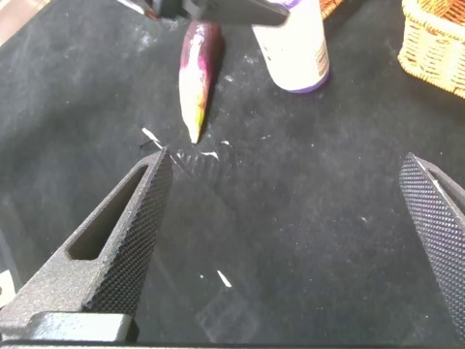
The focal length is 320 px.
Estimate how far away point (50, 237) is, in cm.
37.9
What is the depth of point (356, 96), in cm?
31.9
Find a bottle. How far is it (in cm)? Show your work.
Pixel: (294, 44)
Opposite edges: (262, 50), (324, 40)
Size in the image = sqrt((324 - 262)**2 + (50 - 40)**2) = 63 px
Real size ~ 6.0 cm
Depth = focal length * real size / size in the image = 320 * 6.0 / 63 = 30.5 cm
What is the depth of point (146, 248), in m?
0.108
